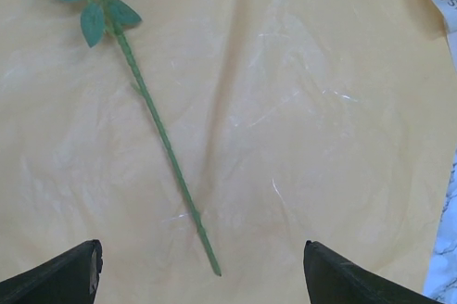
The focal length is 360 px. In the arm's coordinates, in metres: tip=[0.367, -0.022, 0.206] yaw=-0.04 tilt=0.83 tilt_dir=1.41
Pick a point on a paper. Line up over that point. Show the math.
Paper: at (308, 95)
Where the gripper would land: (183, 213)
Error right in the image ≈ 0.116 m
Error up in the image ≈ 0.110 m
Image right, in the arm's axes = (cos(yaw), sin(yaw)) = (cos(-0.04), sin(-0.04)) = (0.999, -0.040)
Image up, in the arm's axes = (-sin(yaw), cos(yaw)) = (0.040, 0.999)
Move = error right * image right + error up * image up = 0.116 * (0.999, -0.040) + 0.110 * (0.040, 0.999) = (0.120, 0.105) m
Goal = tip + move = (0.367, -0.022) + (0.120, 0.105) = (0.487, 0.083) m
Distance to move = sqrt(0.120^2 + 0.105^2) = 0.159 m
Lined up already (within 0.02 m)? 0.159 >= 0.02, so no
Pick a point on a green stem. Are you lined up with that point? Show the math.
Green stem: at (118, 30)
Where the gripper would land: (183, 213)
Error right in the image ≈ -0.054 m
Error up in the image ≈ 0.153 m
Image right, in the arm's axes = (cos(yaw), sin(yaw)) = (cos(-0.04), sin(-0.04)) = (0.999, -0.040)
Image up, in the arm's axes = (-sin(yaw), cos(yaw)) = (0.040, 0.999)
Move = error right * image right + error up * image up = -0.054 * (0.999, -0.040) + 0.153 * (0.040, 0.999) = (-0.048, 0.155) m
Goal = tip + move = (0.367, -0.022) + (-0.048, 0.155) = (0.319, 0.133) m
Distance to move = sqrt((-0.048)^2 + 0.155^2) = 0.162 m
Lined up (within 0.02 m)? 0.162 >= 0.02, so no
